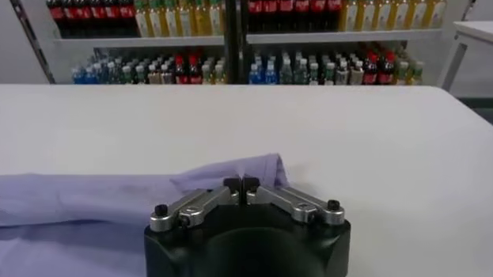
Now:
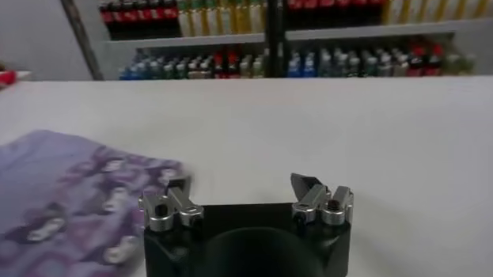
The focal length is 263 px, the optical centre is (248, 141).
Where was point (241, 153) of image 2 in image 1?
[165, 167]
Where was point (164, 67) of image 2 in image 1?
[123, 68]
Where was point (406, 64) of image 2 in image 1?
[362, 69]
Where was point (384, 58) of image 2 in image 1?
[342, 64]
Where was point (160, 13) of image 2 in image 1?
[115, 11]
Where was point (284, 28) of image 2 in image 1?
[244, 32]
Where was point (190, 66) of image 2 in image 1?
[150, 67]
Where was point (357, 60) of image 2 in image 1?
[317, 65]
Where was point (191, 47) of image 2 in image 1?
[151, 48]
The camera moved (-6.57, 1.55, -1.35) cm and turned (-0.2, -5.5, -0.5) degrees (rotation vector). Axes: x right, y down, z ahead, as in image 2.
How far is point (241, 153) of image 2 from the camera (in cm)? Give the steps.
In image 1: (165, 167)
Lens distortion: small
With the camera's turn undone = (165, 167) rotated by (0.2, 5.5, 0.5) degrees = (192, 165)
Disparity in x = 192 − 241 = -49 px
Pixels from centre = 192 − 248 = -56 px
Depth = (focal length × move right − pixels from centre × move ahead) / disparity = (263 × (-6.57) − (-56) × (-1.35)) / (-49) = (-1727.91 − 75.6) / (-49) = -1803.51 / (-49) = 36.8 cm
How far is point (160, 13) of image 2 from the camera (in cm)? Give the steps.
In image 1: (115, 11)
Lens distortion: small
With the camera's turn undone = (115, 11) rotated by (0.2, 5.5, 0.5) degrees = (146, 14)
Disparity in x = 146 − 160 = -14 px
Pixels from centre = 146 − 248 = -102 px
Depth = (focal length × move right − pixels from centre × move ahead) / disparity = (263 × (-6.57) − (-102) × (-1.35)) / (-14) = (-1727.91 − 137.7) / (-14) = -1865.61 / (-14) = 133.3 cm
